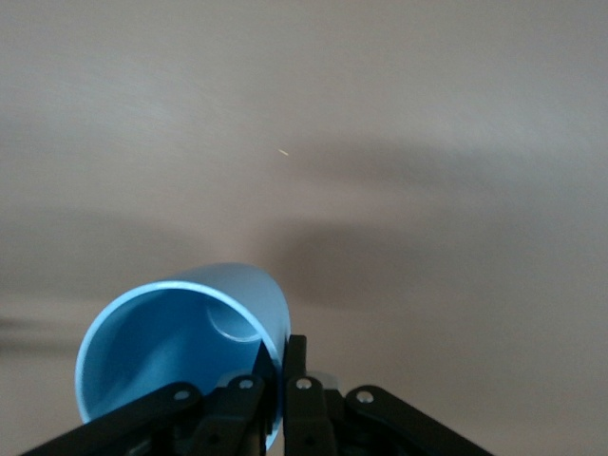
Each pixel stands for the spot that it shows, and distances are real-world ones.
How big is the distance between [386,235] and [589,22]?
0.757 feet

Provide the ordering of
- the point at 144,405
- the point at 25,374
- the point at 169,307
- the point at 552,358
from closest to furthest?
the point at 144,405, the point at 169,307, the point at 25,374, the point at 552,358

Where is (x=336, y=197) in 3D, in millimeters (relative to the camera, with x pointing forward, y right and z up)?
(312, 25, 30)

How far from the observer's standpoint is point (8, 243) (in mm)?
304

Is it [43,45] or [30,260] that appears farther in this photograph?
[30,260]

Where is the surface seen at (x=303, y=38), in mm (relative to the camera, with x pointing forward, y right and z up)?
(279, -3, 148)

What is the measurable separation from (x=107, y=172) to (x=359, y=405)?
275 mm

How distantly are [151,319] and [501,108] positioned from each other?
0.998 feet

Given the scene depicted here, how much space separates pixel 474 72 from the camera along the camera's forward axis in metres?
0.294

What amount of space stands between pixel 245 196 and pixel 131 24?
151mm

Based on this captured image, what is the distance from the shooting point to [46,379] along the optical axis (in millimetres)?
338

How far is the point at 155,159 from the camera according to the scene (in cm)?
29.5

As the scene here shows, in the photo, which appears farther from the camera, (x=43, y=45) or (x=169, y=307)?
(x=43, y=45)

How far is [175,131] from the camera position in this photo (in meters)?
0.290

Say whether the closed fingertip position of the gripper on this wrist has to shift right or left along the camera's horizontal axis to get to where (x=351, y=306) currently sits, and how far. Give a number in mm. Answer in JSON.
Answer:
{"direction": "right", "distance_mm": 51}

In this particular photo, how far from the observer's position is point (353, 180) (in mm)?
310

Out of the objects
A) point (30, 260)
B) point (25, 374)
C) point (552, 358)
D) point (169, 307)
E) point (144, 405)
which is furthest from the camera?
point (552, 358)

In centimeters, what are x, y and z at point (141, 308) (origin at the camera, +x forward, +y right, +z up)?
(17.3, -7.9, -3.6)

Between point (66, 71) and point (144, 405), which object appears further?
point (66, 71)

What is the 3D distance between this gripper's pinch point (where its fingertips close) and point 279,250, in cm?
16.4

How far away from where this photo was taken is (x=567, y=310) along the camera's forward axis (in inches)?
14.06

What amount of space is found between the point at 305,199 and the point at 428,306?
15.5 centimetres

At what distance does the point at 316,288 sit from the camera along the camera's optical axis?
0.332 m

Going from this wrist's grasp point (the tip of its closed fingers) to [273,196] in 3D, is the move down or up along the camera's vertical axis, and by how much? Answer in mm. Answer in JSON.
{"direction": "up", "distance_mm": 92}

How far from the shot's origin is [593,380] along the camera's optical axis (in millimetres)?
381

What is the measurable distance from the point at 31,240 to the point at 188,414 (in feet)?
0.923

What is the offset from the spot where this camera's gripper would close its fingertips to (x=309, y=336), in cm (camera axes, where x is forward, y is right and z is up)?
(18.0, 1.2, -3.6)
